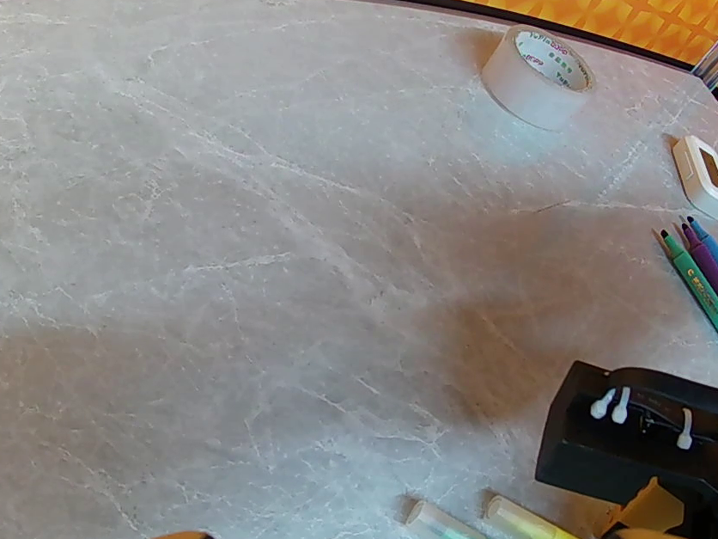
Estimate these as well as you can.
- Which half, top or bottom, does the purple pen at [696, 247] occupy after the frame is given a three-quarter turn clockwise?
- top
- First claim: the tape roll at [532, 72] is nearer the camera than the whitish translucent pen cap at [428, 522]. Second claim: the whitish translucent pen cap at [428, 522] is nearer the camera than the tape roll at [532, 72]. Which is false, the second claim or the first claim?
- the first claim
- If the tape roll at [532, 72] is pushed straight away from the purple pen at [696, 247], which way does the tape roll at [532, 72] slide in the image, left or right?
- left
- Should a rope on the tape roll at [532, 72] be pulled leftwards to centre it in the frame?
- yes
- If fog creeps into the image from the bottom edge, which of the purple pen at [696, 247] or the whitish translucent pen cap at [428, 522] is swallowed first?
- the whitish translucent pen cap
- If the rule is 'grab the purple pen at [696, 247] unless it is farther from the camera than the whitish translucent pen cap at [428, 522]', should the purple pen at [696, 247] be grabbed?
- no
